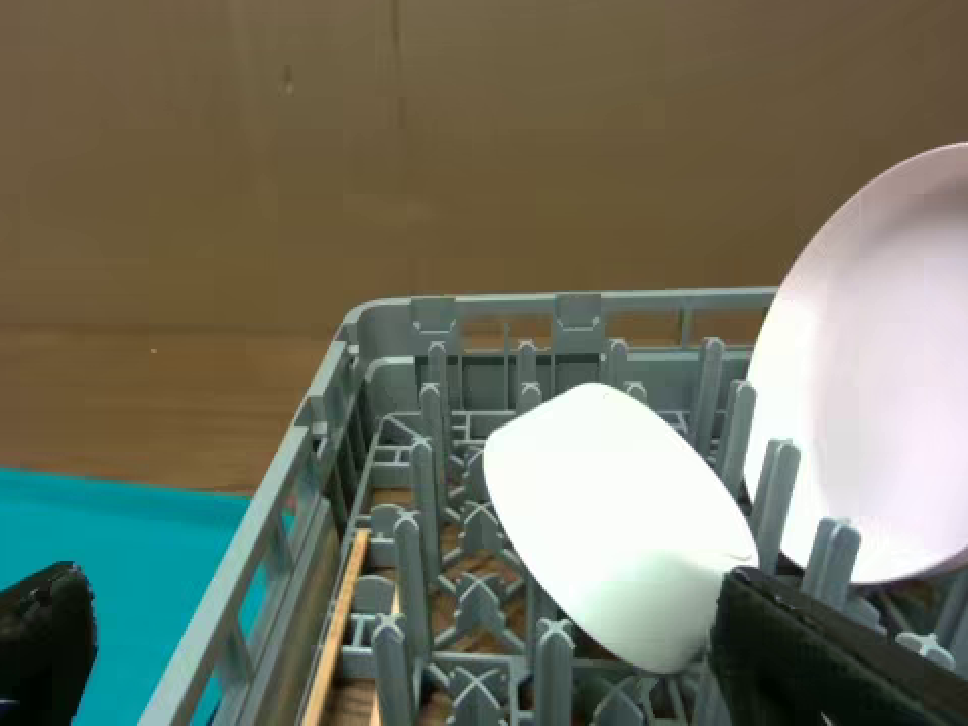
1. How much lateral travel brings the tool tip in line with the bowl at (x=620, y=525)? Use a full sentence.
Measured left/right from the fingertips, the bowl sits 73 millimeters right.
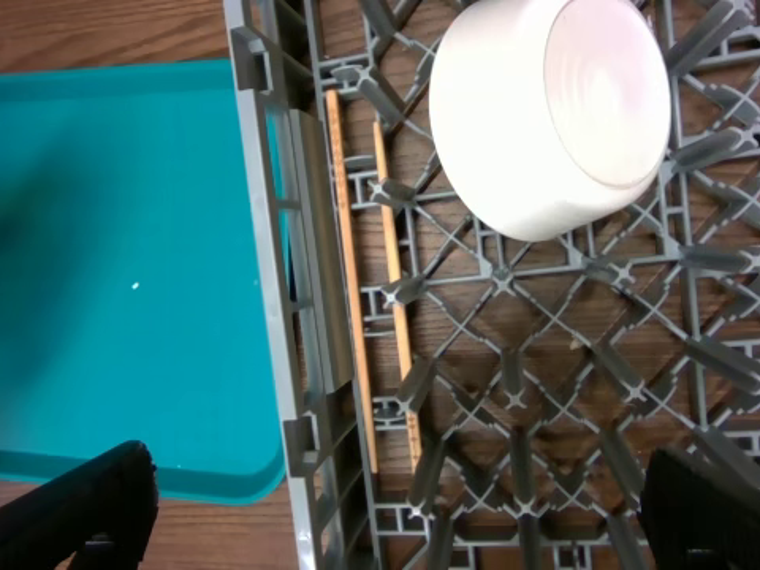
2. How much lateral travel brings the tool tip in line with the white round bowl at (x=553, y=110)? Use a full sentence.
Measured left/right from the fingertips, the white round bowl at (x=553, y=110) sits 60 millimeters right.
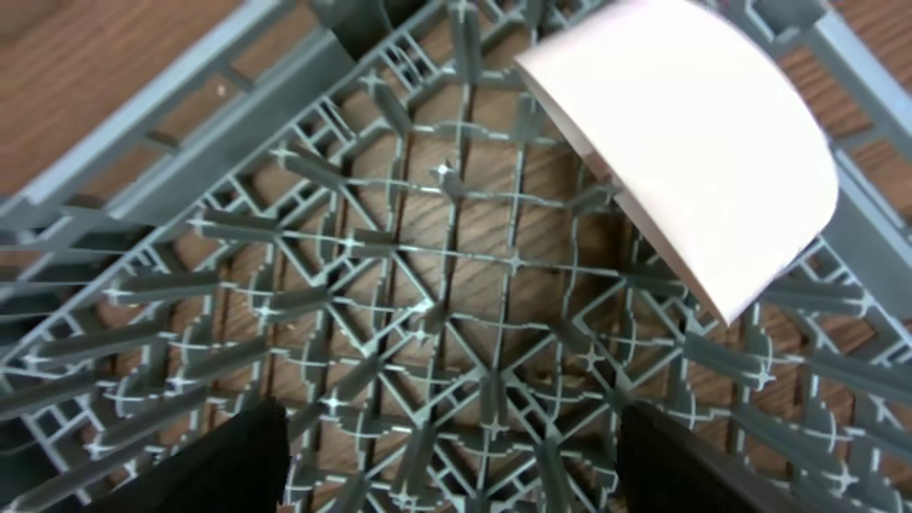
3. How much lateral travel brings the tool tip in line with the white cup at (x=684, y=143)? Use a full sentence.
Measured left/right from the fingertips, the white cup at (x=684, y=143) sits 62 millimeters right.
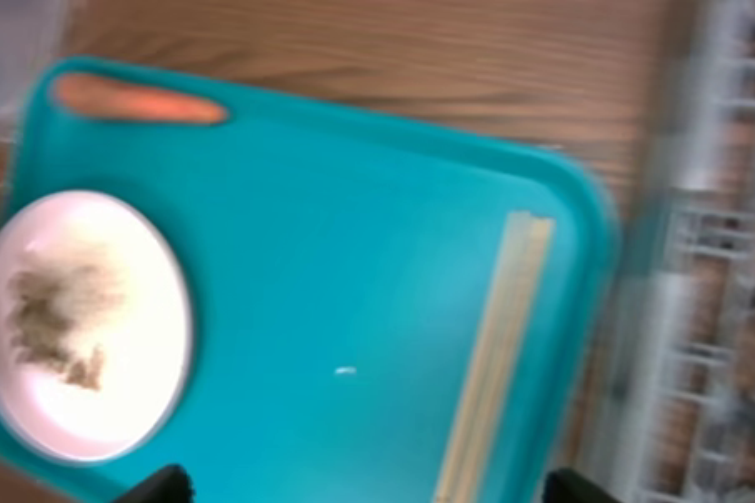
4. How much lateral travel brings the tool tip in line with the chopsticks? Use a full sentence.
Measured left/right from the fingertips, the chopsticks sit 68 millimeters right.
